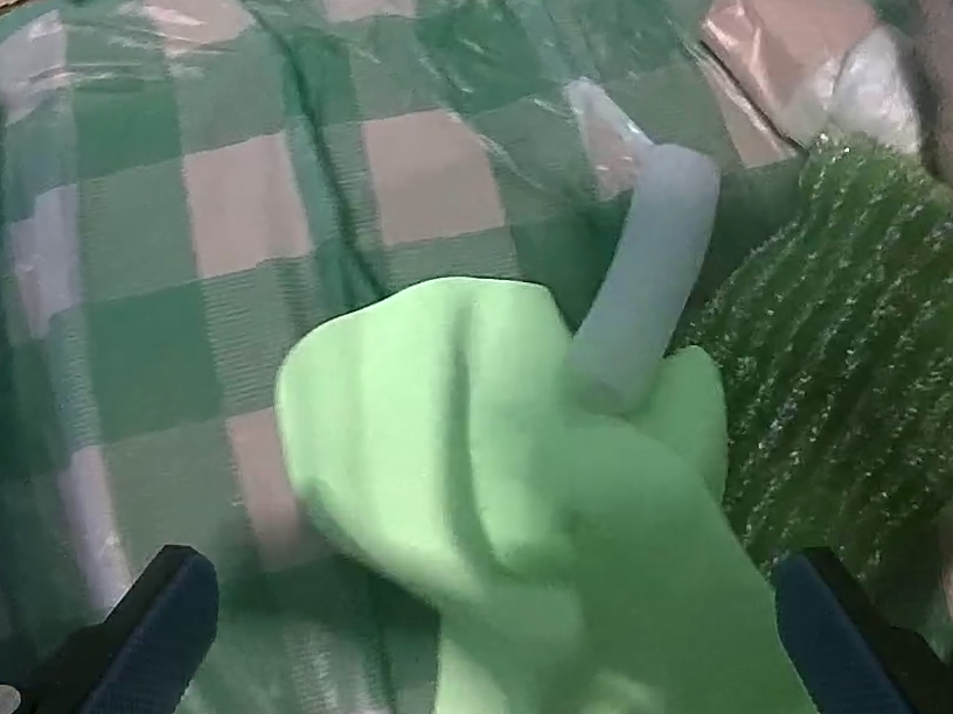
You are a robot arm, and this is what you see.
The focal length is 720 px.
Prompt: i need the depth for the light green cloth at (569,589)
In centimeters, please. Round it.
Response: 14 cm

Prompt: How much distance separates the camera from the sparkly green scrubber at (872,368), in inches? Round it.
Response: 6 in

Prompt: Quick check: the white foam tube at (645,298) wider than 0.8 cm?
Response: Yes

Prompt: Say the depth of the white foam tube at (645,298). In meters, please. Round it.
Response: 0.16 m

